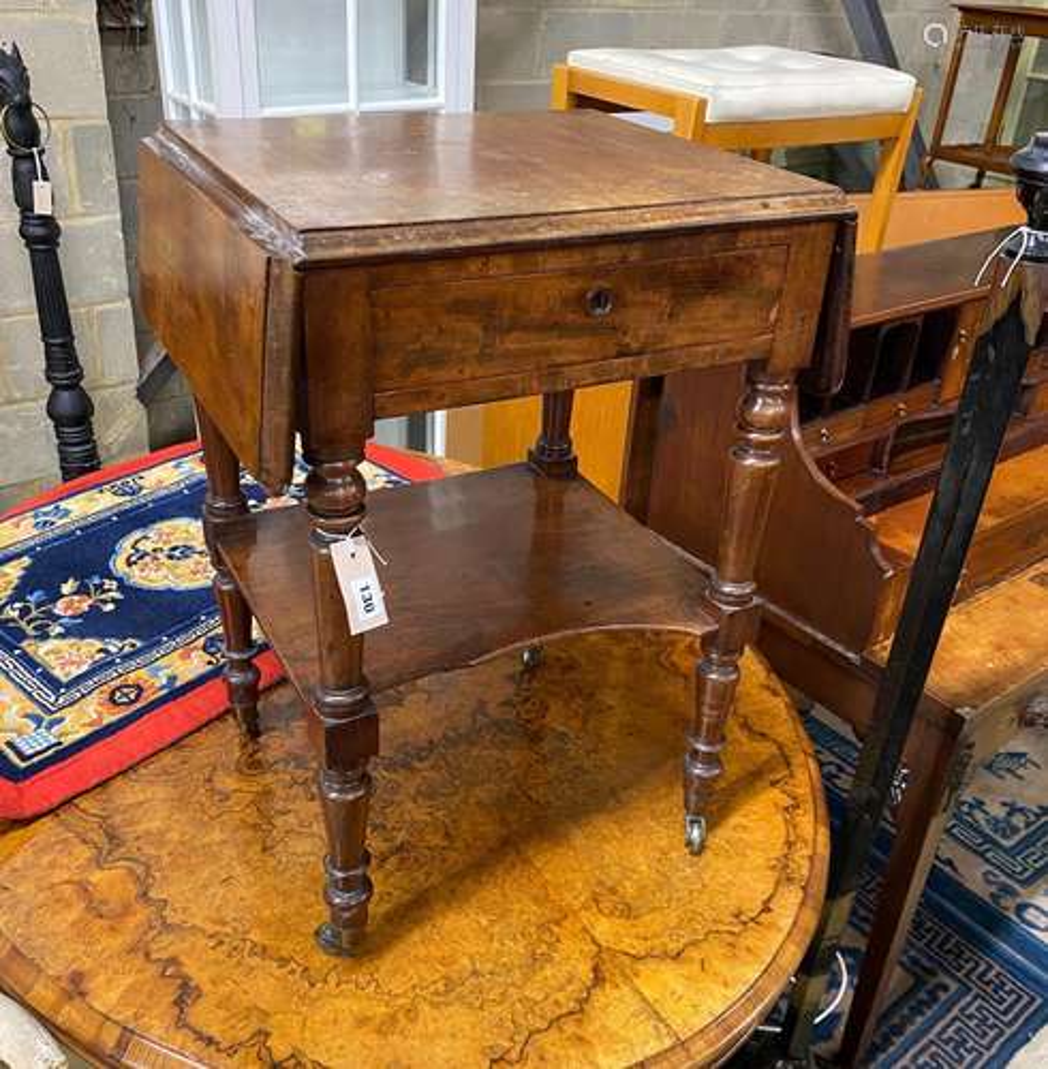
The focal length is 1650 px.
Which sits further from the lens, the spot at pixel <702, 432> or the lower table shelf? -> spot at pixel <702, 432>
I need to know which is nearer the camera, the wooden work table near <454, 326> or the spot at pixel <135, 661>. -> wooden work table near <454, 326>
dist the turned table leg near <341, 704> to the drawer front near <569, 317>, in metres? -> 0.38
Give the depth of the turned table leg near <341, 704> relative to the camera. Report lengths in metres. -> 1.40
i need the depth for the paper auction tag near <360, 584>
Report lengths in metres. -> 1.34
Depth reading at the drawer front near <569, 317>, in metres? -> 1.35
